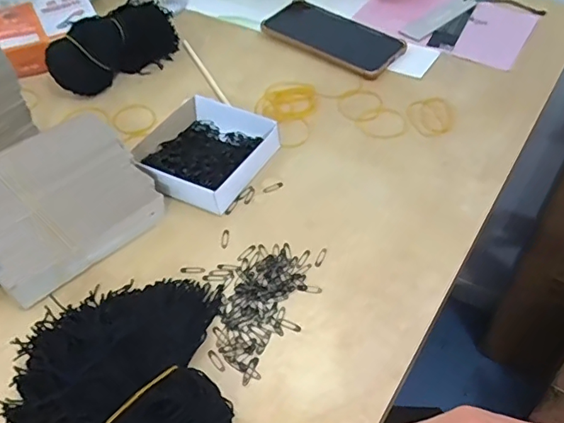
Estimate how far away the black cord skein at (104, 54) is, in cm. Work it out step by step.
Edges: (48, 72), (172, 20)
Physical span ≈ 14.9 cm
Span in the image = √((172 − 48)² + (72 − 20)²) = 134 px
Focal length ≈ 490 px
Depth = focal length × physical span / span in the image = 490 × 14.9 / 134 = 54.5 cm
